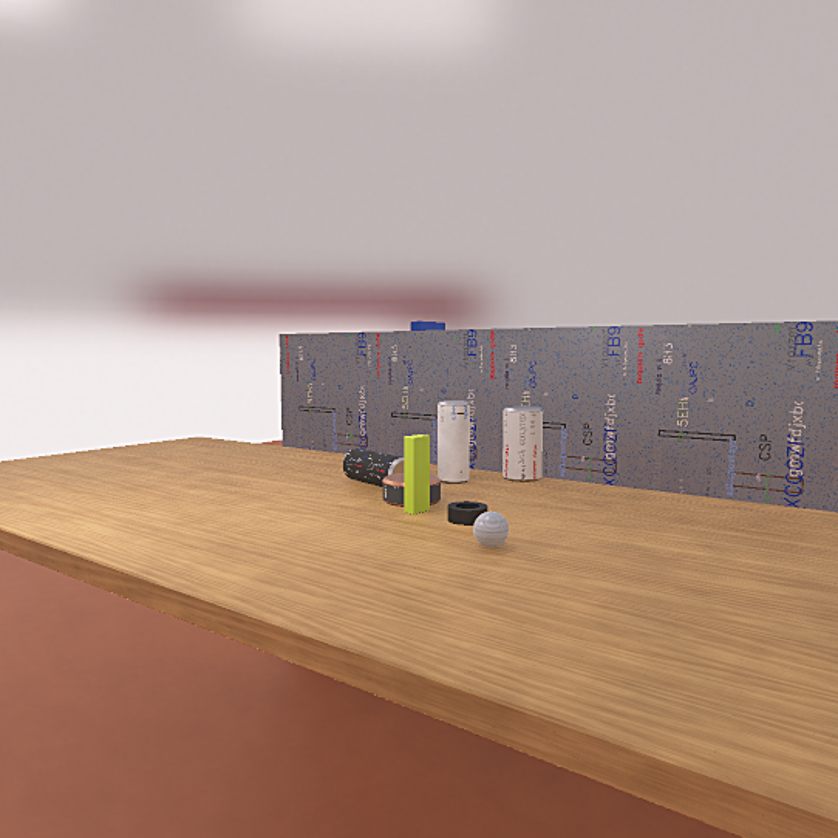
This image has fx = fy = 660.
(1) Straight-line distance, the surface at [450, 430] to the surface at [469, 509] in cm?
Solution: 26
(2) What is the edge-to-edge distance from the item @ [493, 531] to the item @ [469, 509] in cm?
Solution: 7
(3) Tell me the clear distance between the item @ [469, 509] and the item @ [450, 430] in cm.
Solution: 20
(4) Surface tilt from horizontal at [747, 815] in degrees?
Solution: 90
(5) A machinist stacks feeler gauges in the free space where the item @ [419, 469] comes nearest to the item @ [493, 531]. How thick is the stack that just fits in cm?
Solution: 15
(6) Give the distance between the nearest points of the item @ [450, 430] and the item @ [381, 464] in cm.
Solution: 6
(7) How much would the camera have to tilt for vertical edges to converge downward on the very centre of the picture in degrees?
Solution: 84
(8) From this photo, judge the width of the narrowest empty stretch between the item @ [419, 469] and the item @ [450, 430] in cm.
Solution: 17
